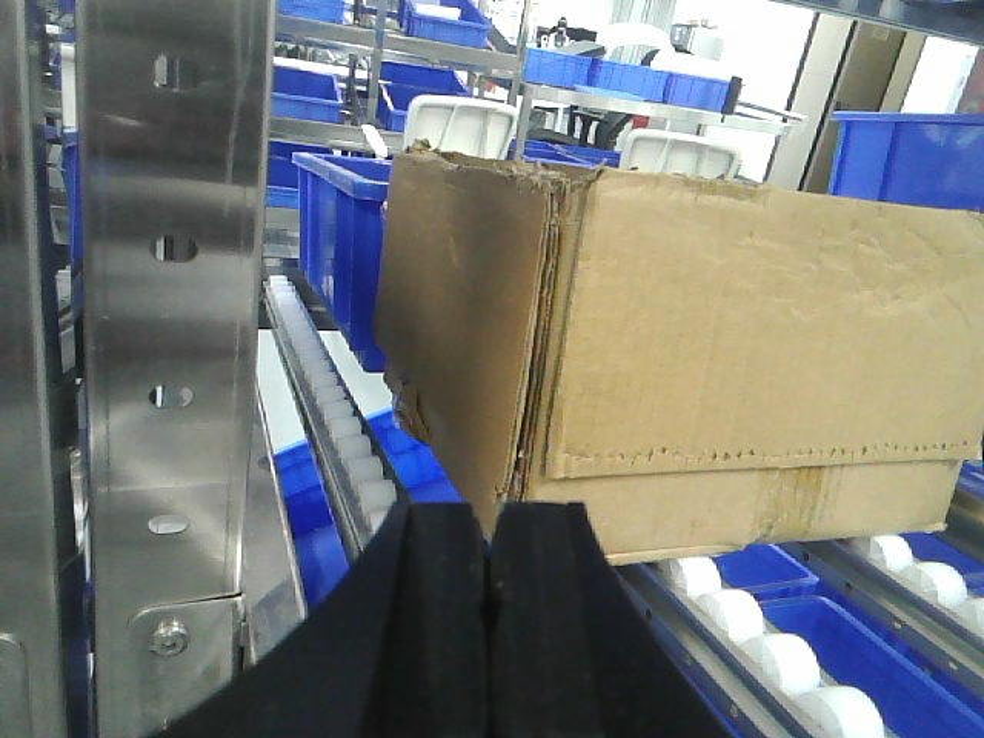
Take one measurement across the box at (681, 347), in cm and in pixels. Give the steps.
True size ≈ 19.6 cm
Endpoints: (659, 557), (700, 181)
Apparent size = √((700 - 659)² + (557 - 181)²) = 378 px
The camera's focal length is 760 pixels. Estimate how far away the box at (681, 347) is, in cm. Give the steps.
Distance from the camera = focal length · true size / apparent size = 760 · 19.6 / 378 = 39.4 cm
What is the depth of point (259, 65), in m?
0.22
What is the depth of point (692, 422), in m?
0.38
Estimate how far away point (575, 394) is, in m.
0.35
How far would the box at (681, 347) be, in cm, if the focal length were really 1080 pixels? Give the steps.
Distance from the camera = focal length · true size / apparent size = 1080 · 19.6 / 378 = 56.0 cm
